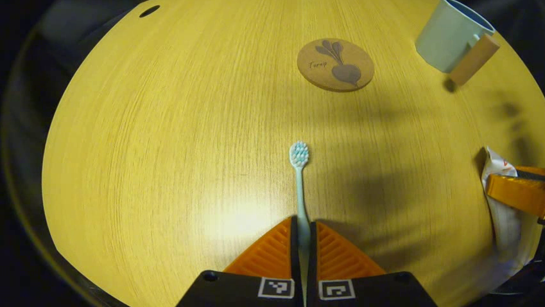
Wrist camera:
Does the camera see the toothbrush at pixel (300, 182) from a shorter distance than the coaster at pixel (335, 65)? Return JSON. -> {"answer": true}
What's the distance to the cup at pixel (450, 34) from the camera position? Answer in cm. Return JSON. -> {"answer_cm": 11.9}
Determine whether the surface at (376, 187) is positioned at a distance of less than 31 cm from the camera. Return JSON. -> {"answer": true}
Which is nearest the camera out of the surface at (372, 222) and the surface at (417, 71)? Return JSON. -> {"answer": "surface at (372, 222)"}
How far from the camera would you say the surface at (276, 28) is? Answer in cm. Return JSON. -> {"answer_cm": 22.1}
